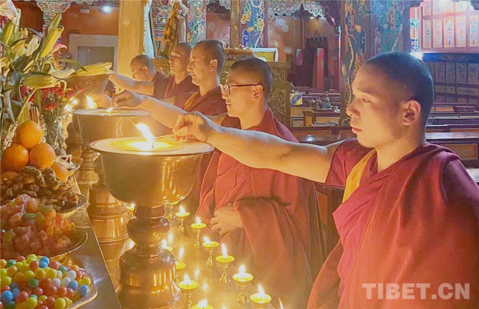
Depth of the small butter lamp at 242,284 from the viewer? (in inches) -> 101.5 in
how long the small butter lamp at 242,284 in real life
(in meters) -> 0.139 m
